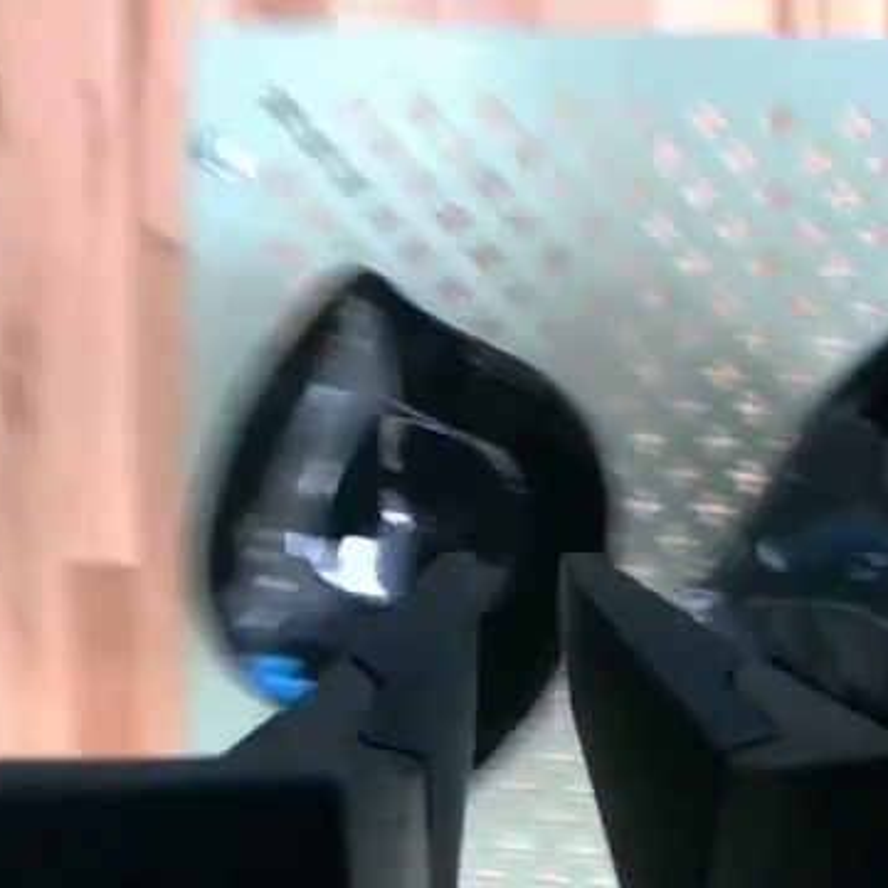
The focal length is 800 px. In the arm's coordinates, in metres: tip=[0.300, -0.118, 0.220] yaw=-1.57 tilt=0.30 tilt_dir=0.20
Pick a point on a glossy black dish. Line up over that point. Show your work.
Glossy black dish: at (386, 482)
Where the gripper would land: (522, 522)
Gap right in the image ~ -0.027 m
Gap up in the image ~ 0.008 m
Image right, in the arm's axes = (cos(yaw), sin(yaw)) = (cos(-1.57), sin(-1.57)) = (0.001, -1.000)
Image up, in the arm's axes = (-sin(yaw), cos(yaw)) = (1.000, 0.001)
Move = gap right * image right + gap up * image up = -0.027 * (0.001, -1.000) + 0.008 * (1.000, 0.001) = (0.008, 0.027) m
Target = tip + move = (0.300, -0.118) + (0.008, 0.027) = (0.308, -0.091) m
Distance to move = sqrt(0.008**2 + 0.027**2) = 0.028 m
Lined up already (within 0.02 m)? 0.028 >= 0.02, so no
